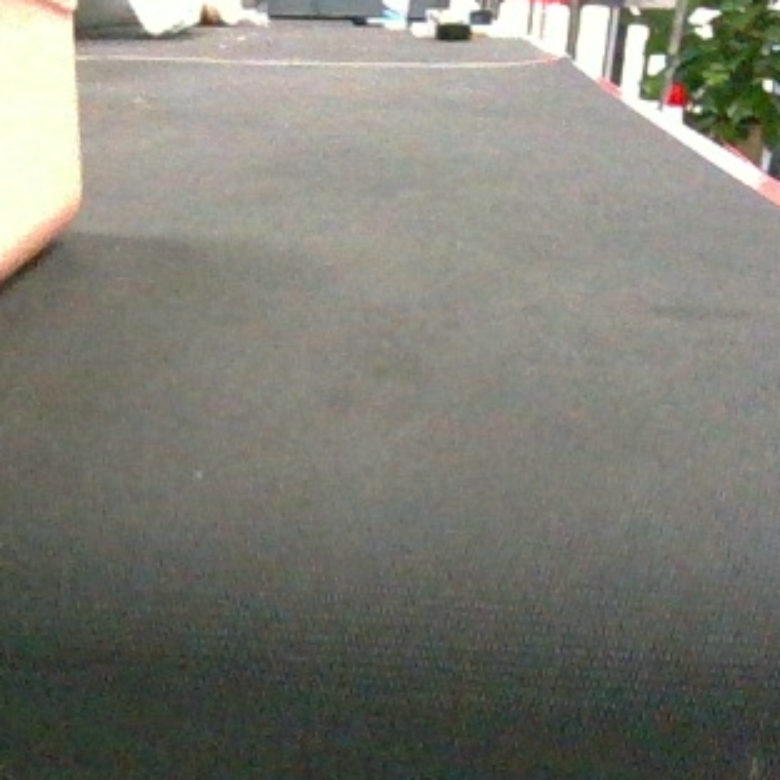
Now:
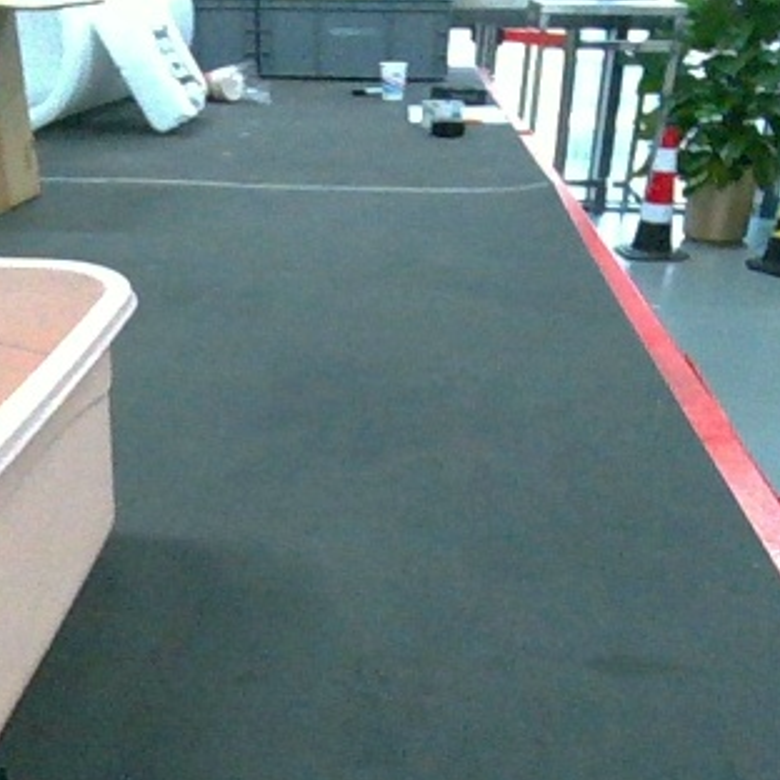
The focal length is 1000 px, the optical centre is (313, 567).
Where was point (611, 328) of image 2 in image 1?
[639, 132]
